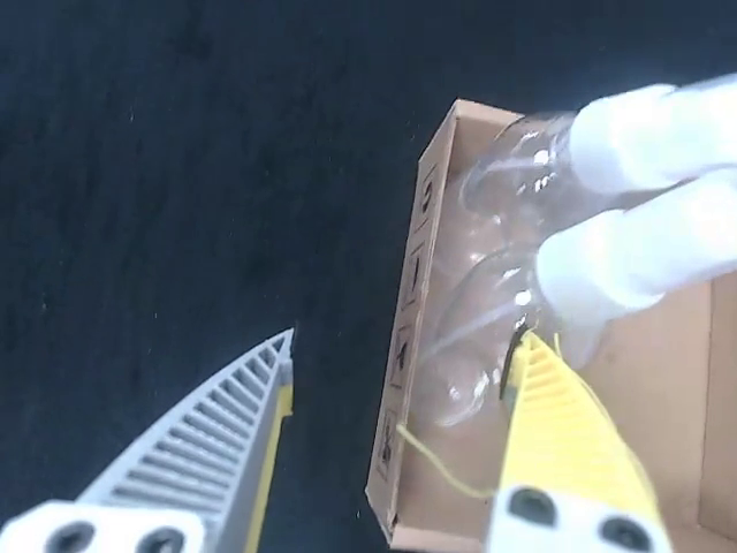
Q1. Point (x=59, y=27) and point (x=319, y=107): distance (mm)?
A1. It's about 117mm.

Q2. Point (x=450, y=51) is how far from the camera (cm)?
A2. Point (x=450, y=51) sits about 25.0cm away.

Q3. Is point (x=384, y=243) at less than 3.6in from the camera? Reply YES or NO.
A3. NO

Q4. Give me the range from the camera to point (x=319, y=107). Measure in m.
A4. About 0.234m from the camera.

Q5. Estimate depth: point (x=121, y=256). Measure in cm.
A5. 20.9cm.

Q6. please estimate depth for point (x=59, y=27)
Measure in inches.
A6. Point (x=59, y=27) sits about 8.9in away.

